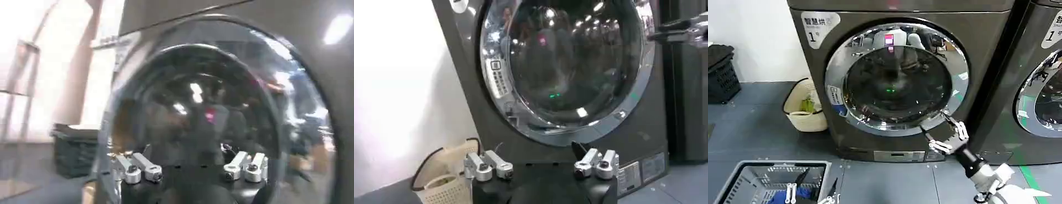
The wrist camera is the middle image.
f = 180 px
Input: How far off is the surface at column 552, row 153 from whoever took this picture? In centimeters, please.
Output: 59.1 cm, roughly.
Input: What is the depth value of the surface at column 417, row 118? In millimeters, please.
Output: About 1135 mm.
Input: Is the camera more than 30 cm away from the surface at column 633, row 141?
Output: Yes
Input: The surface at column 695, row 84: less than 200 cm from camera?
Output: Yes
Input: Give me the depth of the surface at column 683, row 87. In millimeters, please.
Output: Maybe 688 mm.
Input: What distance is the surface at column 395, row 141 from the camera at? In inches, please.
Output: Roughly 43.6 in.
